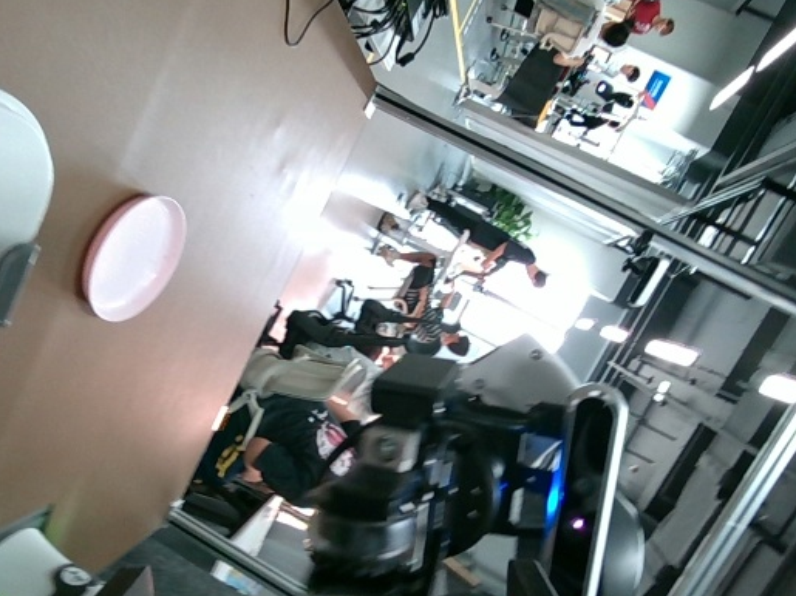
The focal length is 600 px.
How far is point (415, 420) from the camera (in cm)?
34.3
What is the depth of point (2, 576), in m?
0.826
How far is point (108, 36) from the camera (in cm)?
59.7
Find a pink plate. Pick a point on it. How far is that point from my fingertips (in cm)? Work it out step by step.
Where the fingertips would meet: at (333, 575), depth ~ 16.4 cm
Pink plate: at (138, 246), depth ~ 81.9 cm
Forward = object depth - fingertip depth = 81.9 - 16.4 = 65.5 cm
Right of the fingertips ~ -30.9 cm
Down from the fingertips ~ -20.3 cm
Total distance = sqrt(forward**2 + right**2 + down**2) = sqrt(65.5**2 + (-30.9)**2 + (-20.3)**2) = 75.2 cm
